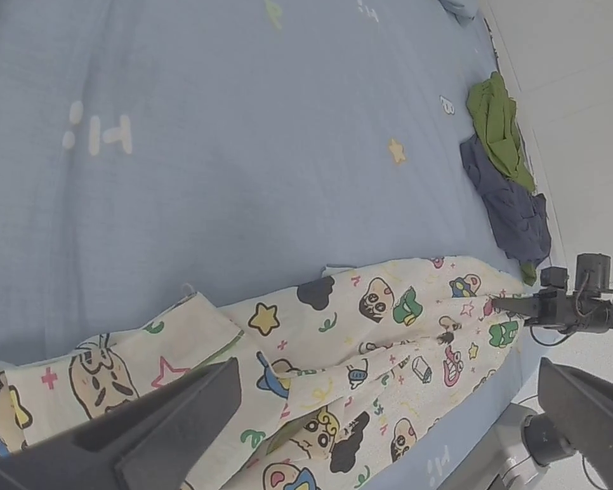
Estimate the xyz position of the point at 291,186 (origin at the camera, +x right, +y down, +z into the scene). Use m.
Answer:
(-0.014, -0.051, 0.292)

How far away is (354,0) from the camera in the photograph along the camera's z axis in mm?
409

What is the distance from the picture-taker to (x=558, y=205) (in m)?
0.805

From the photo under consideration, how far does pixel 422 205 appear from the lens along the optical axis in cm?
41.8

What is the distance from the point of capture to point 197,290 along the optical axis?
0.228m

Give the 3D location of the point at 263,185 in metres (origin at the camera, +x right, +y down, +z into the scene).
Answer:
(-0.036, -0.049, 0.274)

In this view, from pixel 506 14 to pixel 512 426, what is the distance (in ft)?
4.219

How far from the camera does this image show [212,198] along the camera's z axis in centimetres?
24.5

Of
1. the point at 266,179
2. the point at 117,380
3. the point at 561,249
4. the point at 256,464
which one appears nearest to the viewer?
the point at 117,380

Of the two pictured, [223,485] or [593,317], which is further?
[593,317]

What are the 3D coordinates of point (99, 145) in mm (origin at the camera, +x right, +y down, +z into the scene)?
(-136, -60, 198)

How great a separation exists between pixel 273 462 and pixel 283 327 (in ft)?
0.305

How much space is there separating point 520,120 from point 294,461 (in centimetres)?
111.6

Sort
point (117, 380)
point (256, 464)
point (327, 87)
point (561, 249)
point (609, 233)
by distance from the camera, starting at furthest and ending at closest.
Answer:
point (561, 249) → point (609, 233) → point (327, 87) → point (256, 464) → point (117, 380)

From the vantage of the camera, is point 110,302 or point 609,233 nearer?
point 110,302

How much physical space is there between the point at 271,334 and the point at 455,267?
29.2 cm

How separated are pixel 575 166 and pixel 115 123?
108.1cm

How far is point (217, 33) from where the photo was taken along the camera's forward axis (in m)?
0.264

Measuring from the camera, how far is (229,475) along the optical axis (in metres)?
0.176

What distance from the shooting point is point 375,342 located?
307 mm

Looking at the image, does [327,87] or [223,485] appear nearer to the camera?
[223,485]

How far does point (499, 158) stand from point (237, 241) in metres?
0.588

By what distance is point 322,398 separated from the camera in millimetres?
228
